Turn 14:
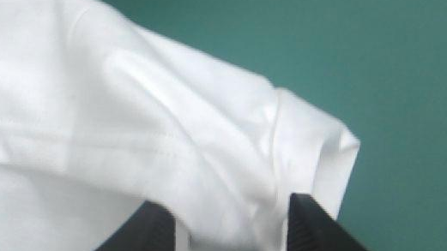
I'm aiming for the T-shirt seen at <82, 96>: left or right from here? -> Left
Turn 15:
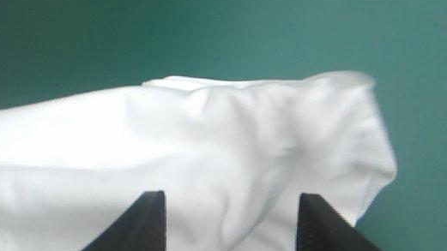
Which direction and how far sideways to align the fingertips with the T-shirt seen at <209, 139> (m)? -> 0.009 m to the left
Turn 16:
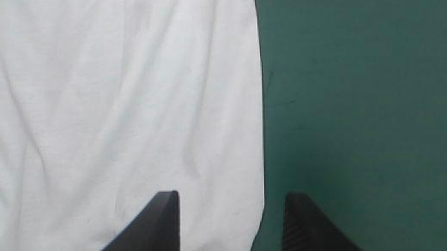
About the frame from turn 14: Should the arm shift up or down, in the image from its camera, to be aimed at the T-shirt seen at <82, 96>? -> Up
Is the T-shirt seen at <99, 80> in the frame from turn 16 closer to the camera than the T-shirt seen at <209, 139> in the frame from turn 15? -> Nope
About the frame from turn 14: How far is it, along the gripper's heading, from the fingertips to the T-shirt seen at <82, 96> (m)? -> 0.064 m
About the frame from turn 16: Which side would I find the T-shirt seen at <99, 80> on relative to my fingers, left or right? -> Left
